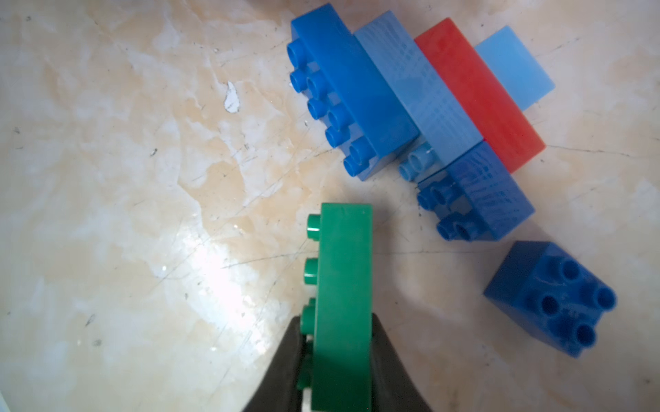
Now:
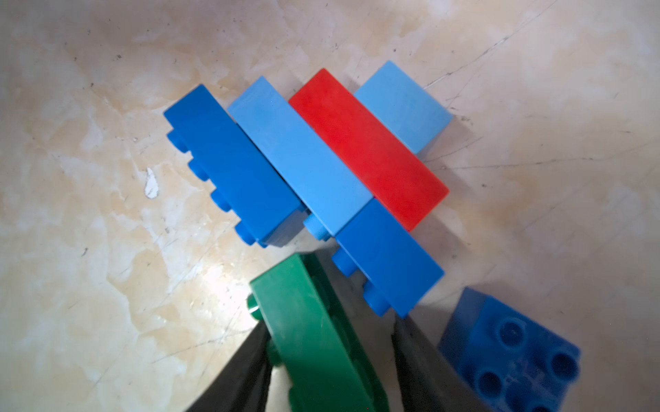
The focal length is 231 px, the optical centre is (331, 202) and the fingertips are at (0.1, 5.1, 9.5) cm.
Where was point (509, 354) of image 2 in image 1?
[567, 284]
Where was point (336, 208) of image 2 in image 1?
[454, 141]
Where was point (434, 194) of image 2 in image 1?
[533, 147]
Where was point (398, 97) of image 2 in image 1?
[513, 59]
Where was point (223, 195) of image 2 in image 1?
[348, 109]
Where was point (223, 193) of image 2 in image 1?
[349, 107]
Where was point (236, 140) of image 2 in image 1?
[361, 66]
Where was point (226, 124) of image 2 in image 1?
[352, 48]
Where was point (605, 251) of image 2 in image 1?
[626, 229]
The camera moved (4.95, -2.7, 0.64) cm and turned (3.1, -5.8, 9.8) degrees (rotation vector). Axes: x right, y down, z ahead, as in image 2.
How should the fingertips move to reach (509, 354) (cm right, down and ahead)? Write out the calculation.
In image 1: (567, 284)
Lens distortion: small
With the camera's turn undone = (567, 284) rotated by (-3.1, 5.8, -9.8) degrees = (639, 260)
Disparity in x = 639 - 509 = 130 px
Pixels from centre = 639 - 331 = 308 px
Depth = (focal length · move right - pixels from centre · move ahead) / disparity = (231 · 4.95 - 308 · 0.64) / 130 = (1143.45 - 197.12) / 130 = 946.33 / 130 = 7.3 cm
Right of the camera ≈ 5.6 cm
Down from the camera ≈ 4.4 cm
From the fingertips = (right, down, depth) - fingertips = (5.6, 4.4, 7.3) - (0.1, 5.1, 9.5) = (5.5, -0.7, -2.2) cm
Between the fingers? no
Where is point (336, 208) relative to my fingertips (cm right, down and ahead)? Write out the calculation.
In image 1: (454, 141)
Lens distortion: small
With the camera's turn undone = (454, 141) rotated by (-3.1, 5.8, -9.8) degrees = (471, 128)
Disparity in x = 471 - 336 = 135 px
Pixels from centre = 471 - 331 = 140 px
Depth = (focal length · move right - pixels from centre · move ahead) / disparity = (231 · 4.95 - 140 · 0.64) / 135 = (1143.45 - 89.6) / 135 = 1053.85 / 135 = 7.8 cm
Right of the camera = (x - centre x) · depth / focal length = (336 - 331) · 7.8 / 231 = 0.2 cm
Down from the camera = (y - centre y) · depth / focal length = (208 - 202) · 7.8 / 231 = 0.2 cm
From the fingertips = (right, down, depth) - fingertips = (0.2, 0.2, 7.8) - (0.1, 5.1, 9.5) = (0.1, -4.9, -1.7) cm
Between the fingers? no
